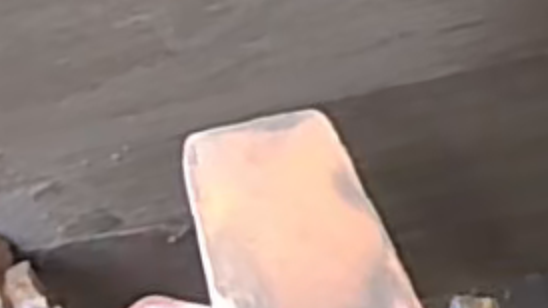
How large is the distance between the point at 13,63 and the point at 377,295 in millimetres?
218

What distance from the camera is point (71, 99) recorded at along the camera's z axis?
58.2 centimetres

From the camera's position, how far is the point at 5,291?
0.759 m

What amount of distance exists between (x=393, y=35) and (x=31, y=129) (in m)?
0.196

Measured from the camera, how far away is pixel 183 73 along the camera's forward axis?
0.572 m

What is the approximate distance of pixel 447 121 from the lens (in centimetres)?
80.4

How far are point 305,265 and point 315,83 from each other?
271 mm

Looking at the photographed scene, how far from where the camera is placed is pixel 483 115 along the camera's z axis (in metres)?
0.805

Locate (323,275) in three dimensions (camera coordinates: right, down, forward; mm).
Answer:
(16, 39, 374)

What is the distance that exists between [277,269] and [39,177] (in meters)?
0.350

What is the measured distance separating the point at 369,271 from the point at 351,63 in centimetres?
26.7

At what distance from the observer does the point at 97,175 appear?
714 mm

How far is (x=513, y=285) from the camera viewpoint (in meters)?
1.982

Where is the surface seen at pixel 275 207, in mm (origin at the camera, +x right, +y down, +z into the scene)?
(0, 18, 390)

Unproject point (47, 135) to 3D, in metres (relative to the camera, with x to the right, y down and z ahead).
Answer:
(-0.121, -0.010, 0.623)

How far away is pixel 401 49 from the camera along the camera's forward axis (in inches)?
24.57

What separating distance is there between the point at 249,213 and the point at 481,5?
243mm

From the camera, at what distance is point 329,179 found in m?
0.398
